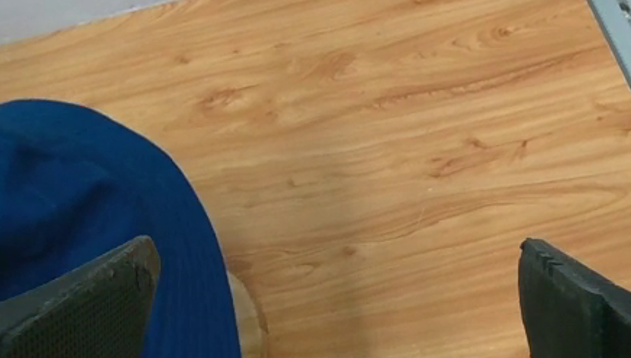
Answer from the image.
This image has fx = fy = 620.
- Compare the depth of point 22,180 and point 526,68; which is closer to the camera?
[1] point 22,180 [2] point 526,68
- 1
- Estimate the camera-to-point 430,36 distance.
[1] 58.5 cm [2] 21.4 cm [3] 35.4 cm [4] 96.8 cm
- 1
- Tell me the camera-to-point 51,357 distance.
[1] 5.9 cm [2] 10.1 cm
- 2
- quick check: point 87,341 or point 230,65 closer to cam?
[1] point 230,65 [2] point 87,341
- 2
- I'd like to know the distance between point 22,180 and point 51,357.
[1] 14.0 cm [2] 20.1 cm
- 2
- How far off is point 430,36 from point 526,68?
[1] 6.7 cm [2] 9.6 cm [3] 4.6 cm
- 2
